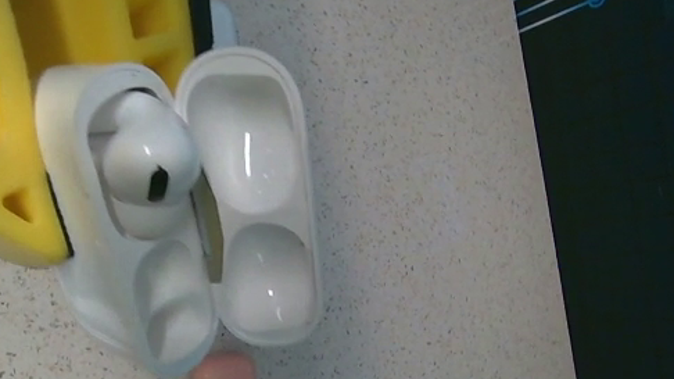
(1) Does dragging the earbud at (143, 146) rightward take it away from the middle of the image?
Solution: no
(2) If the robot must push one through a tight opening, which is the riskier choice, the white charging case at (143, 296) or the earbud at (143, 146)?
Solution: the white charging case
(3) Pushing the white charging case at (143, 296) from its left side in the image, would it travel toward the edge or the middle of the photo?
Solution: the middle
